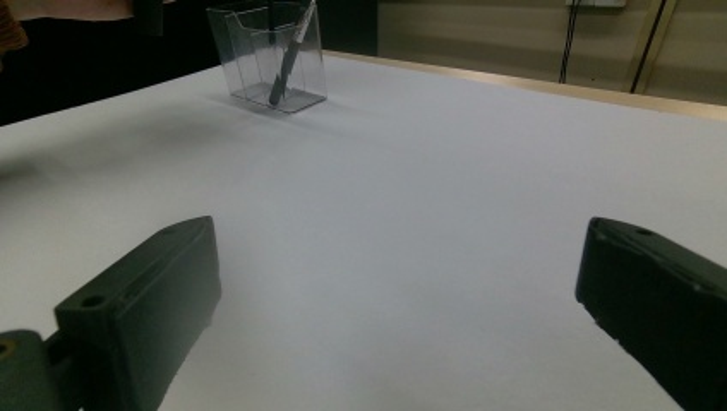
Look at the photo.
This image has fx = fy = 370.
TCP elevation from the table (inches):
3
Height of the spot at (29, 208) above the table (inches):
0
